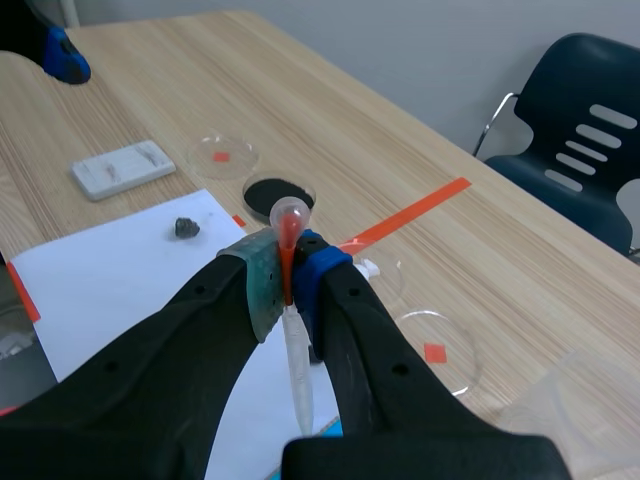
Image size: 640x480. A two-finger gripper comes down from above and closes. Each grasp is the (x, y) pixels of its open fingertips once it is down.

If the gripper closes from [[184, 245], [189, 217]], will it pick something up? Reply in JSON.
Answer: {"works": true}

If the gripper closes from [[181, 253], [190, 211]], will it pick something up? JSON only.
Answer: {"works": true}

